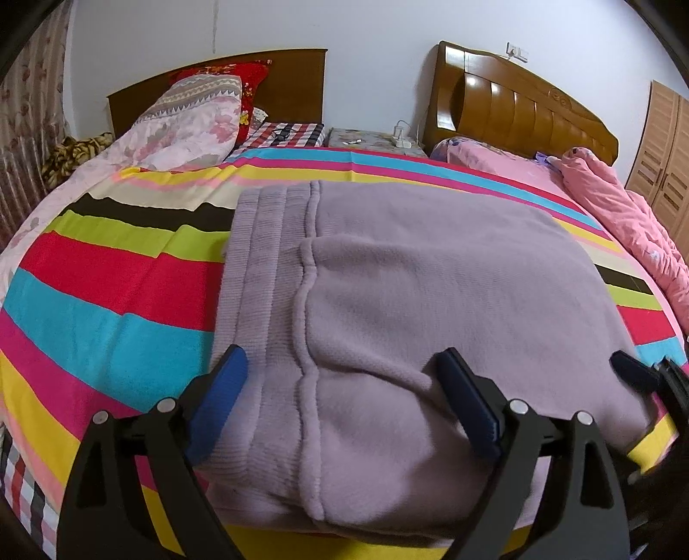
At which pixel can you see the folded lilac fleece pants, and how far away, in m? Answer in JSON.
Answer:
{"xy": [409, 301], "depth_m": 0.114}

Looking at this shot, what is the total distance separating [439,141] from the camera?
1.225 meters

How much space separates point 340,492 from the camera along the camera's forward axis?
67 mm

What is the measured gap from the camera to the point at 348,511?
6.3cm

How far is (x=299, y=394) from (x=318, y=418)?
0.012m

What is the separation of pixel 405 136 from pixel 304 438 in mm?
1498

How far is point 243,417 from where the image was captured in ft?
0.284

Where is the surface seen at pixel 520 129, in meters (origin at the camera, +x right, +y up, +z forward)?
(1.050, 0.909, 1.110)

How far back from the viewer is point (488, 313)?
11.6cm

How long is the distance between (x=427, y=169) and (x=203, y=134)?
0.829 m

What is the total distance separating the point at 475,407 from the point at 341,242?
0.313 ft

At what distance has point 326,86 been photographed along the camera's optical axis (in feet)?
3.821

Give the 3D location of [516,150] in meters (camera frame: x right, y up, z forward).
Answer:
(1.044, 0.800, 1.196)

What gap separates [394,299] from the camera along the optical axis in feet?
0.375

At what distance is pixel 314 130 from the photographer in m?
1.173

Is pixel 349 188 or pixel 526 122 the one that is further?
pixel 526 122

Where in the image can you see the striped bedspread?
(107,301)

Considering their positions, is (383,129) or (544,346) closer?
(544,346)

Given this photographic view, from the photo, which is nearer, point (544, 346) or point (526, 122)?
point (544, 346)
